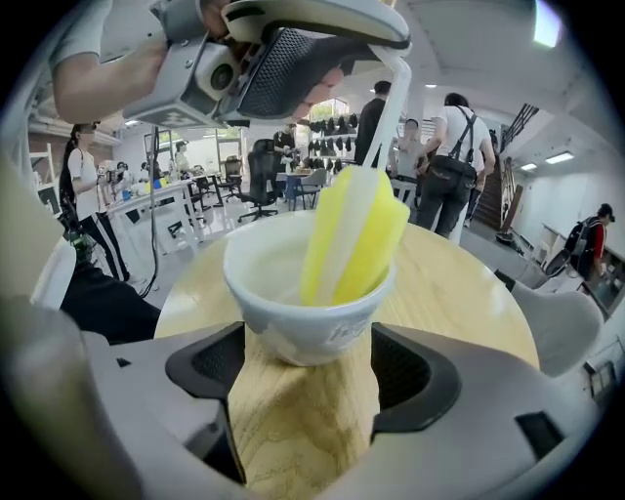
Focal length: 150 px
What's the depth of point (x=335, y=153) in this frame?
Depth: 2.72 metres.
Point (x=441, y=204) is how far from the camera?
That's 0.90 metres.
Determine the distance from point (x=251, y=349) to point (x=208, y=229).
That's roughly 2.47 metres.
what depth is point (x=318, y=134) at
Around 2.76 metres.
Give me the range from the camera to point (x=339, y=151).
Approximately 2.64 metres.
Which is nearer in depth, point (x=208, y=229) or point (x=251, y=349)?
Point (x=251, y=349), I think.
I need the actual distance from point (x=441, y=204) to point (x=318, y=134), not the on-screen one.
Best guess: 3.01 metres.
